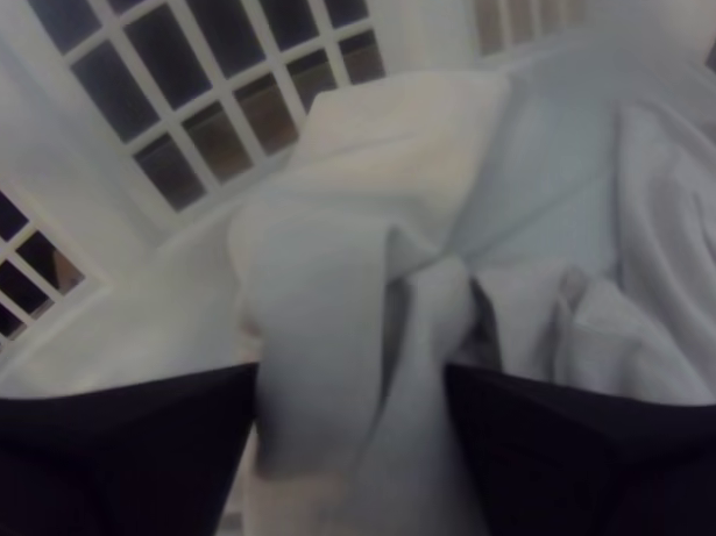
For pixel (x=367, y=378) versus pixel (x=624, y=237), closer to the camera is pixel (x=367, y=378).
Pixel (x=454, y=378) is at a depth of 98 mm.
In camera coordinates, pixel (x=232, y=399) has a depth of 86 mm.
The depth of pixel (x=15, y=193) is 100 mm.
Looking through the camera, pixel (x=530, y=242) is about 144 mm away.
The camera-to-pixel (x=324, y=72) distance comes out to 137 mm.
